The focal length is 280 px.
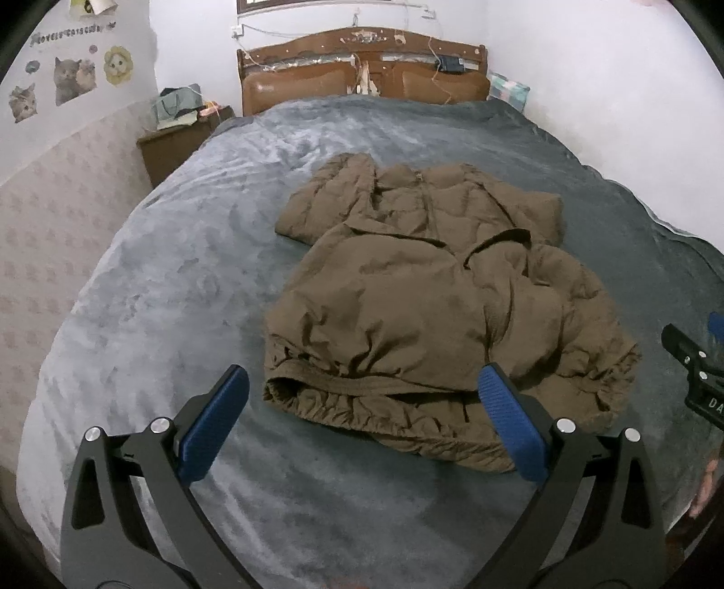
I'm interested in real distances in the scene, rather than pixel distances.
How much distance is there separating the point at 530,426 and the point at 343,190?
1.688ft

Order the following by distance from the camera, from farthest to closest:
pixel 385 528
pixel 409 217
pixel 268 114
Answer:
pixel 268 114 > pixel 409 217 > pixel 385 528

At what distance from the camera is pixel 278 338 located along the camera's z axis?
0.851 ft

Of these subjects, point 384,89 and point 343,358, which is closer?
point 343,358

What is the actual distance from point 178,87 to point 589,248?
97.67 inches

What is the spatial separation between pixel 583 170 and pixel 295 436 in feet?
4.676

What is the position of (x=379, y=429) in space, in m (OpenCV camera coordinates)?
(0.015, 0.119, 0.215)

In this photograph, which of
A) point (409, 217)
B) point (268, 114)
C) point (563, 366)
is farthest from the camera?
point (268, 114)

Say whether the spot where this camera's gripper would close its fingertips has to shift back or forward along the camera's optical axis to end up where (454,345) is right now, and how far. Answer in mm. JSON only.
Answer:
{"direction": "forward", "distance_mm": 108}

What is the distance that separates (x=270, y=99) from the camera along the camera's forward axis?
1.448 m

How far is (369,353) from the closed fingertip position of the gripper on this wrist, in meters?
0.118

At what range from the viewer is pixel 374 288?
26.0cm

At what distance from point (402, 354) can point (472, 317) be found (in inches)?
3.09

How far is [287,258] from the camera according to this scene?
0.465 meters

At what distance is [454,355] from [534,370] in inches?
5.00

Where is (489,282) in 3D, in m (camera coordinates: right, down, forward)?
(0.143, -0.008, 0.291)

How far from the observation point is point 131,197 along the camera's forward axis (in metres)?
1.240

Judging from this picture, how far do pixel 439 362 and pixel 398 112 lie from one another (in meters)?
1.451

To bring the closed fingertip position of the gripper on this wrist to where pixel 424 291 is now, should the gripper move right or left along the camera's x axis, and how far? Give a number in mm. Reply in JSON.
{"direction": "right", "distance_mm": 58}

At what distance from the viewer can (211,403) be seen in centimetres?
8.1

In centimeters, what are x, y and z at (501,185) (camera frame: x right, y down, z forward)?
(35.8, -26.7, 61.9)

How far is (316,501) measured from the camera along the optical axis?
0.701 ft

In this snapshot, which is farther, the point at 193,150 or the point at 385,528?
the point at 193,150

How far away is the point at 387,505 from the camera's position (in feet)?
0.694

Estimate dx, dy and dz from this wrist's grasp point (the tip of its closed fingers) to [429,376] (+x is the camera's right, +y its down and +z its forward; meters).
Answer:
(0.058, 0.040, 0.096)

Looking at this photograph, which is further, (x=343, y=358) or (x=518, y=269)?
(x=518, y=269)

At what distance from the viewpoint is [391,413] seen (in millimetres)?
238
